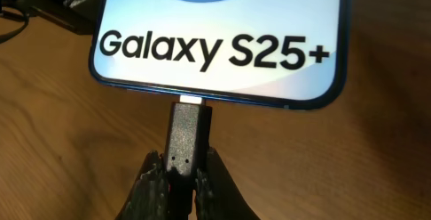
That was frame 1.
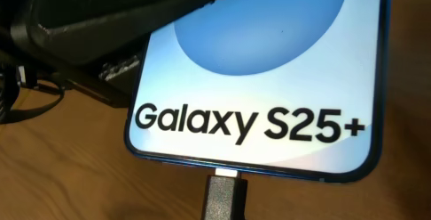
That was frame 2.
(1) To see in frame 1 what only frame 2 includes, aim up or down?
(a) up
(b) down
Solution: (a) up
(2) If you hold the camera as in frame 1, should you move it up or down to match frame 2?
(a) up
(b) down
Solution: (a) up
